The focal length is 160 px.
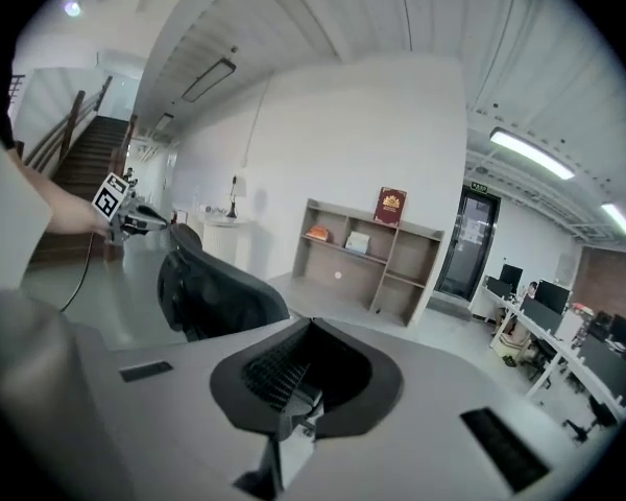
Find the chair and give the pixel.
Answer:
(209,286)

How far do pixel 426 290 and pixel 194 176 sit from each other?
3.451m

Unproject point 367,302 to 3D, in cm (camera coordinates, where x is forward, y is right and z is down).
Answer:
(108.1, 39.4, 37.5)

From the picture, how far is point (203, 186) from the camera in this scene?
2.046m

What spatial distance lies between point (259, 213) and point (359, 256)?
3.416 feet

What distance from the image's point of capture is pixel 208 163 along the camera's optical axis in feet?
6.456

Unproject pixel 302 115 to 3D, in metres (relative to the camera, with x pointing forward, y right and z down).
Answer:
(1.173, -0.103, -1.234)

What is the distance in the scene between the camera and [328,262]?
1212 millimetres

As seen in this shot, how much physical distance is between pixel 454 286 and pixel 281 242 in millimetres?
3796

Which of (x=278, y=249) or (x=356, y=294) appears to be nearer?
(x=356, y=294)

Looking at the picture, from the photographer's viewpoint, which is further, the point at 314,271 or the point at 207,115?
the point at 207,115

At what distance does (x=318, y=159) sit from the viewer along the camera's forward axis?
1155mm

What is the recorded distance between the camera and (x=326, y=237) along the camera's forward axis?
110.3 centimetres

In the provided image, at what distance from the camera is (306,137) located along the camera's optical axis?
1.182 meters

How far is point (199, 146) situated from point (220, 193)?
4.512 ft

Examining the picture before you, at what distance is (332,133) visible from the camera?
107.2 cm

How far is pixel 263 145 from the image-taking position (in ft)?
4.645

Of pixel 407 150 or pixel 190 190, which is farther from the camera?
pixel 190 190
